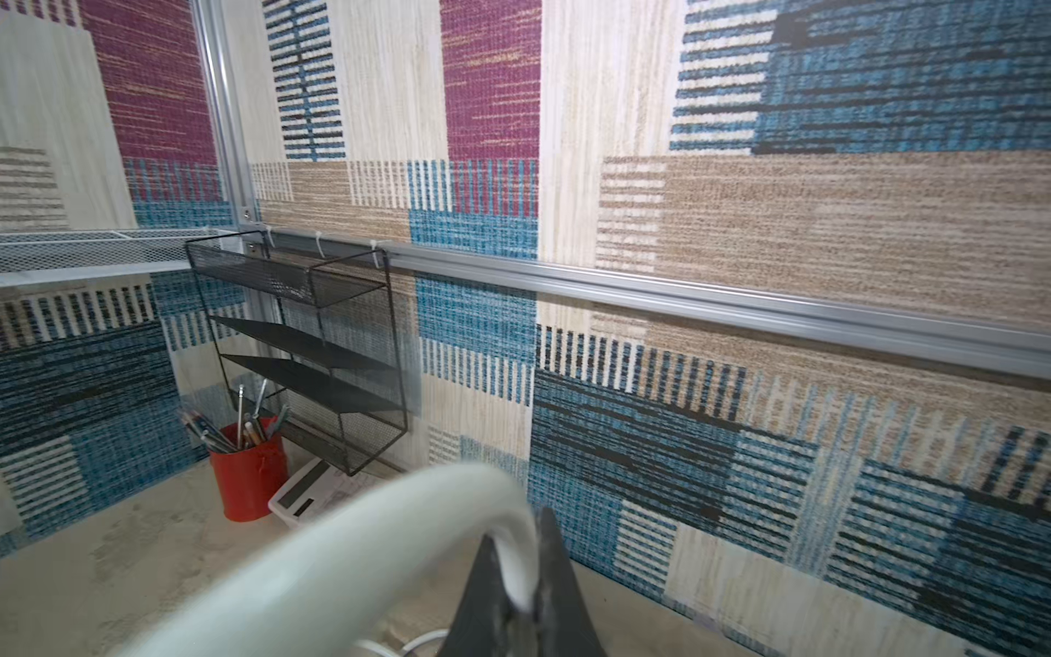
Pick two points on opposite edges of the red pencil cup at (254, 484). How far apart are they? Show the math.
Actual span ≈ 11.0 cm
Edge pixels: (245, 449), (263, 516)
Span in the image = √((263 − 245)² + (516 − 449)²) = 69 px
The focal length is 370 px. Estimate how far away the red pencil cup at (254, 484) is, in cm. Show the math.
Distance from the camera = focal length × actual span ÷ span in the image = 370 × 11.0 ÷ 69 = 59.0 cm
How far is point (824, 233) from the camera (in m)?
0.32
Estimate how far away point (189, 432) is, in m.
0.73
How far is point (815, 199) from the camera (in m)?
0.32
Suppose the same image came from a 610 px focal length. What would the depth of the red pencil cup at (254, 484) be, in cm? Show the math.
Distance from the camera = focal length × actual span ÷ span in the image = 610 × 11.0 ÷ 69 = 97.2 cm
